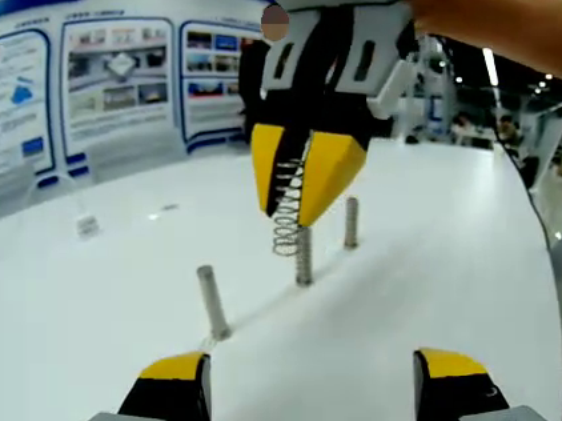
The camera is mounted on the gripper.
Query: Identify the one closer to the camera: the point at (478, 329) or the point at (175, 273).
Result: point at (478, 329)
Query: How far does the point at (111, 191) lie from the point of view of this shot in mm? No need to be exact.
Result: 723
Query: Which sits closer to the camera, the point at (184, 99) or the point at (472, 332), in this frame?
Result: point at (472, 332)
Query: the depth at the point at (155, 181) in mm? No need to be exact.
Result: 769
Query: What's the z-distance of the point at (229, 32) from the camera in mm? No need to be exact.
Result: 2267
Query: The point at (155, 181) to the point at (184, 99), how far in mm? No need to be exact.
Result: 1702
